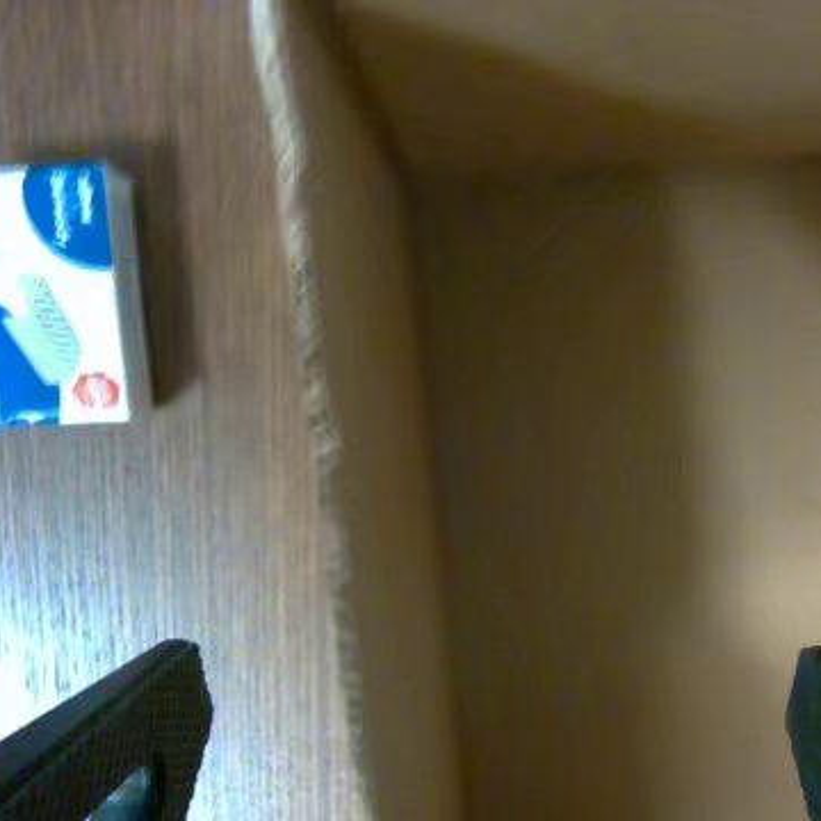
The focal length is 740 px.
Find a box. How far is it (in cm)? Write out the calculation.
Pixel: (44, 213)
Endpoints: (40, 165), (64, 424)
Span in pixels = √((64 - 40)² + (424 - 165)²) = 260 px
True span ≈ 5.2 cm
Distance = focal length × true span / span in pixels = 740 × 5.2 / 260 = 14.8 cm
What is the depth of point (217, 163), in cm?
16.0
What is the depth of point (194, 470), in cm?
16.8
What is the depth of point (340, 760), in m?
0.178
